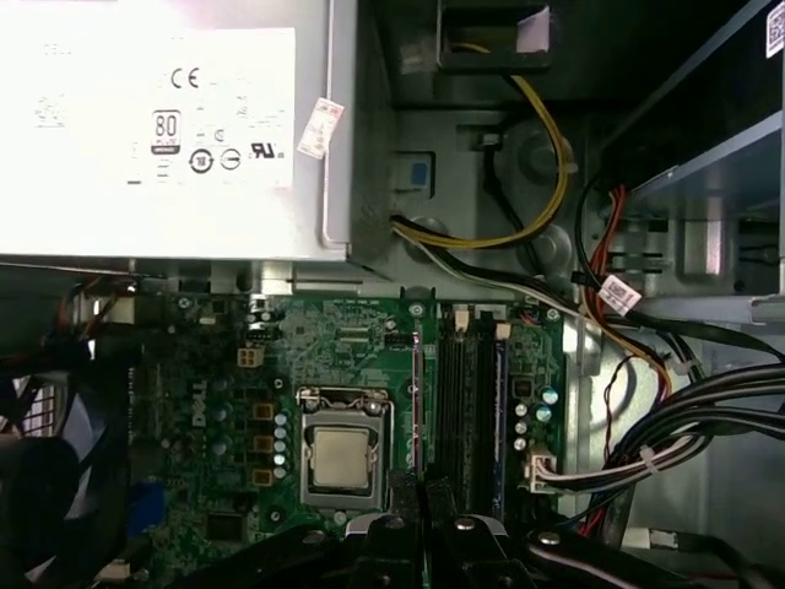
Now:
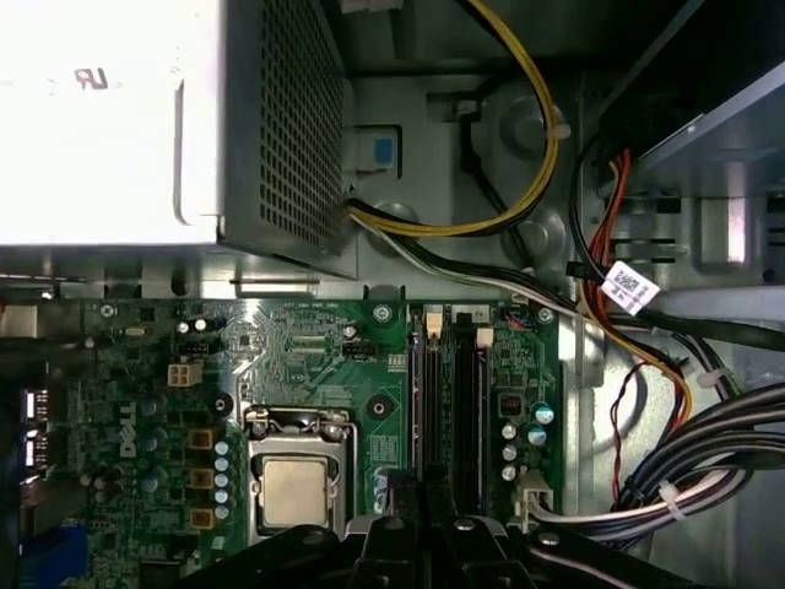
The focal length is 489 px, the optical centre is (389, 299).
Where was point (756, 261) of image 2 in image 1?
[728, 274]
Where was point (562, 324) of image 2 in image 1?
[566, 322]
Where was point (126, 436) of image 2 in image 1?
[198, 408]
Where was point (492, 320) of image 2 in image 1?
[508, 318]
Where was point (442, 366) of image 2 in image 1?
[466, 355]
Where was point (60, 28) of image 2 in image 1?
[242, 116]
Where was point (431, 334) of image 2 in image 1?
[458, 328]
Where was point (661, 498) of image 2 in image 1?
[641, 458]
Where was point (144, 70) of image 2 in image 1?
[298, 145]
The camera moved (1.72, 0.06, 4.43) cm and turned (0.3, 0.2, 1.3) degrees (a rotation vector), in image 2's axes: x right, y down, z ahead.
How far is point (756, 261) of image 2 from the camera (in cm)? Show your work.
Match in image 1: (728, 274)
Lens distortion: small
With the camera's turn undone = (728, 274) rotated by (-0.3, -0.2, -1.3) degrees = (725, 269)
Parallax in x = 725 − 756 = -31 px
Pixels from centre = 725 − 389 = 336 px
Depth = (focal length × move right − pixels from centre × move ahead) ÷ parallax = (489 × 1.72 − 336 × 4.43) ÷ (-31) = (841.08 − 1488.48) ÷ (-31) = -647.4 ÷ (-31) = 20.9 cm
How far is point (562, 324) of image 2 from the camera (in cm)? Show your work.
Match in image 1: (566, 322)
Lens distortion: small
With the camera's turn undone = (566, 322) rotated by (-0.3, -0.2, -1.3) degrees = (565, 321)
Parallax in x = 565 − 562 = 3 px, too small to triangulate
Depth by eye ≈ 22.1 cm
